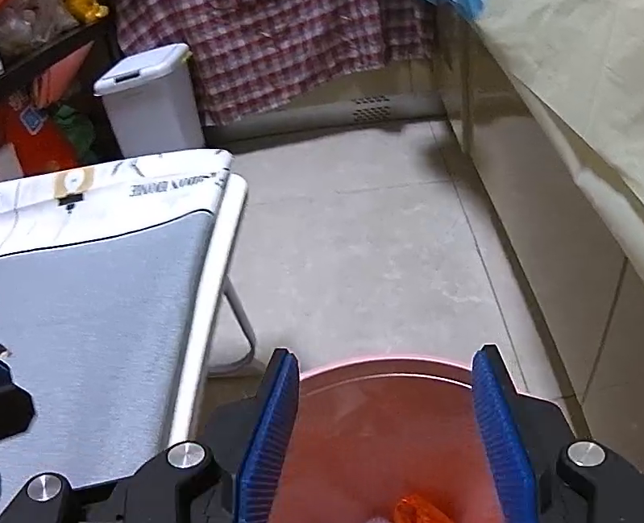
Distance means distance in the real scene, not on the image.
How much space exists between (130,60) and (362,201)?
669 millimetres

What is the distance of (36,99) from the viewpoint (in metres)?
0.893

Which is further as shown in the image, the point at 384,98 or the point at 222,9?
the point at 384,98

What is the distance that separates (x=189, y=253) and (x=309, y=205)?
0.668 m

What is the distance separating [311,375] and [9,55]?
36.60 inches

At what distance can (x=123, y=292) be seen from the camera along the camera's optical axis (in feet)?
1.308

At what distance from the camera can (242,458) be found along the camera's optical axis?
8.3 cm

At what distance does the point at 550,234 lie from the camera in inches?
20.16

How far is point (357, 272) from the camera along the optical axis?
869mm

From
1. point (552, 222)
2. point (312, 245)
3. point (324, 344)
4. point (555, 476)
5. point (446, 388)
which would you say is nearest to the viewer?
point (555, 476)

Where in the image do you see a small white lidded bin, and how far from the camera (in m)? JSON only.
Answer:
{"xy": [151, 101], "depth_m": 1.026}

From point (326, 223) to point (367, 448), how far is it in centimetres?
65.8

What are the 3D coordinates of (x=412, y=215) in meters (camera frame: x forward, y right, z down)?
(0.972, 0.179, -0.091)

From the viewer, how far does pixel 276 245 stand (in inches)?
38.41

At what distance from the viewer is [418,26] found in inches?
41.87

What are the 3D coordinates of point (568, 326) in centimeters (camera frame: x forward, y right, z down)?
(49.2, 26.8, 7.4)

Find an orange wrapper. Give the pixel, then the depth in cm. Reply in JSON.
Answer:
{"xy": [425, 520], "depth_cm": 41.1}

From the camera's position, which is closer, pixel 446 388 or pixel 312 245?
pixel 446 388

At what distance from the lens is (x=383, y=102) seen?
1.275 m
